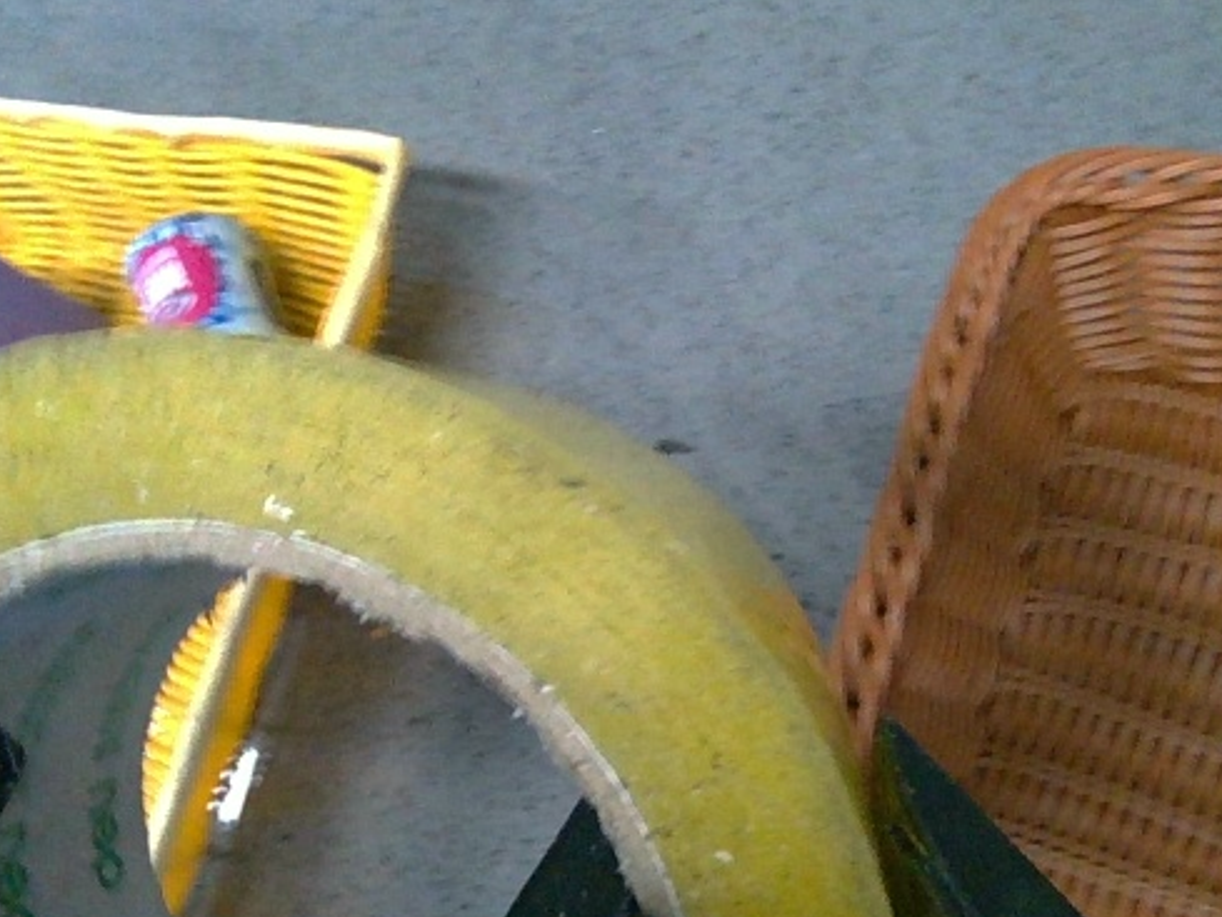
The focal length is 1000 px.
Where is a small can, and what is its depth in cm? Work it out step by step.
Position in the image: (196, 266)
Edges: (128, 273), (266, 273)
Span in the image = 266 - 128 = 138 px
Actual span ~ 4.6 cm
Distance from the camera = focal length * actual span / span in the image = 1000 * 4.6 / 138 = 33.3 cm
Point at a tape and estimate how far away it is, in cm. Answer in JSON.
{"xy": [53, 508], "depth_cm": 7.2}
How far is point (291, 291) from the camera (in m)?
0.376
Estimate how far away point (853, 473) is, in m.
0.310
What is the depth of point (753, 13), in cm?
36.7
